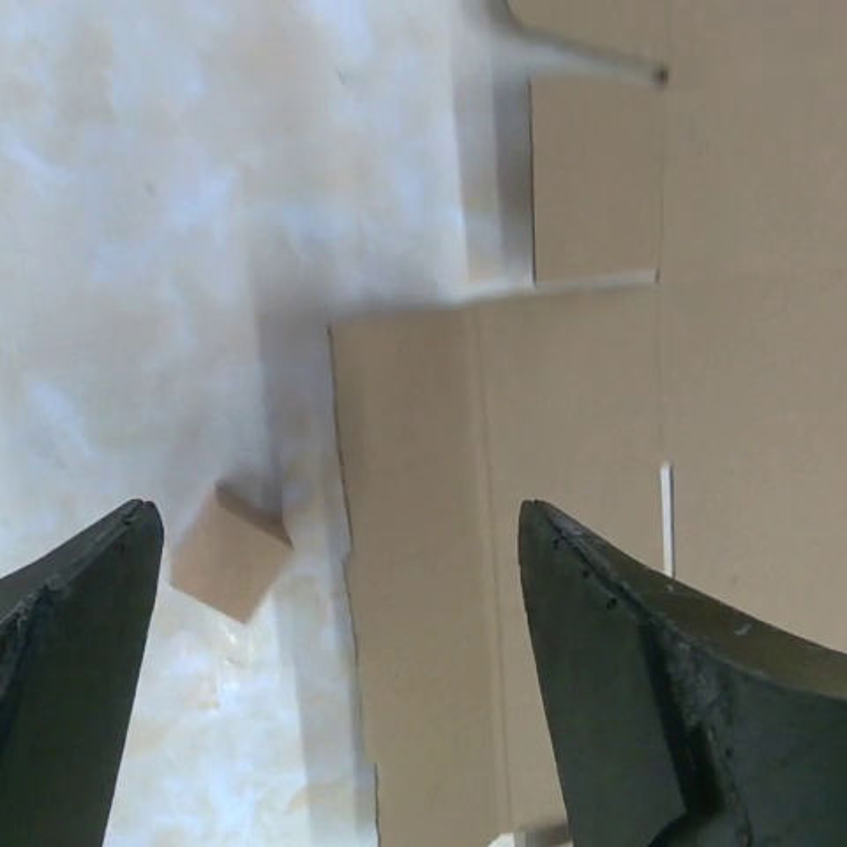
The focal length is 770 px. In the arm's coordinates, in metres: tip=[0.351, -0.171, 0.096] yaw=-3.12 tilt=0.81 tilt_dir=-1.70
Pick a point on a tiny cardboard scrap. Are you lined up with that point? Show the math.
Tiny cardboard scrap: at (233, 551)
Where the gripper would land if it went straight down: (298, 470)
Gap right in the image ≈ -0.018 m
Gap up in the image ≈ -0.020 m
Image right, in the arm's axes = (cos(yaw), sin(yaw)) = (cos(-3.12), sin(-3.12)) = (-1.000, -0.022)
Image up, in the arm's axes = (-sin(yaw), cos(yaw)) = (0.022, -1.000)
Move = gap right × image right + gap up × image up = -0.018 × (-1.000, -0.022) + (-0.020) × (0.022, -1.000) = (0.018, 0.020) m
Goal = tip + move = (0.351, -0.171) + (0.018, 0.020) = (0.369, -0.151) m
Distance to move = √(0.018² + 0.020²) = 0.027 m
Lined up (within 0.02 m)? 0.027 ≥ 0.02, so no
